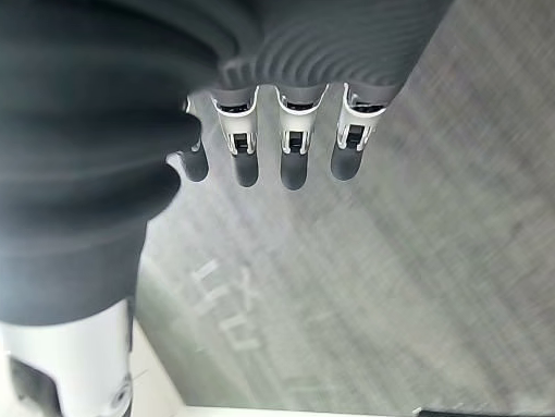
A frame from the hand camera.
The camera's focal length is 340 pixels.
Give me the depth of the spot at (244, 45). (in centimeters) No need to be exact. About 7 cm
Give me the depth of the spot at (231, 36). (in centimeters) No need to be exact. About 6 cm
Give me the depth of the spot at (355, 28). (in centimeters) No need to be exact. About 7 cm
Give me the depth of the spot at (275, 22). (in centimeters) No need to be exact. About 7 cm
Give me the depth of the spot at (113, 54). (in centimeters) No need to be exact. About 5 cm
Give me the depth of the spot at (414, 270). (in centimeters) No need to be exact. About 77 cm
